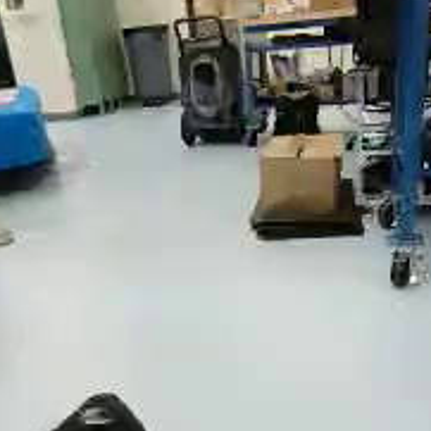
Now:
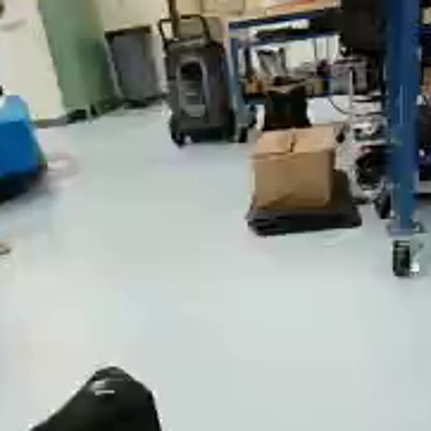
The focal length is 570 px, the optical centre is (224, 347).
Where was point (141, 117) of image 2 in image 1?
[154, 115]
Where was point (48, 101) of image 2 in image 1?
[61, 94]
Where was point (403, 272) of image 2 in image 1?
[402, 283]
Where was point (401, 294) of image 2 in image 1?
[400, 304]
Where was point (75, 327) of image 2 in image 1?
[72, 320]
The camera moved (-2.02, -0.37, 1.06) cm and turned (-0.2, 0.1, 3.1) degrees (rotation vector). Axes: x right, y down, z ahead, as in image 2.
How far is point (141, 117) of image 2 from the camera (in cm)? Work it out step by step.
Match in image 1: (154, 115)
Lens distortion: small
Corrected for the turn = (154, 115) rotated by (0.2, -0.1, -3.1) degrees = (140, 117)
Shift in x = 140 - 141 = -1 px, too small to triangulate
Depth by eye: about 659.0 cm
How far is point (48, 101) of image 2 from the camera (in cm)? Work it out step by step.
Match in image 1: (61, 94)
Lens distortion: small
Corrected for the turn = (61, 94) rotated by (0.2, -0.1, -3.1) degrees = (46, 101)
Shift in x = 46 - 48 = -2 px, too small to triangulate
Depth by eye: about 683.1 cm
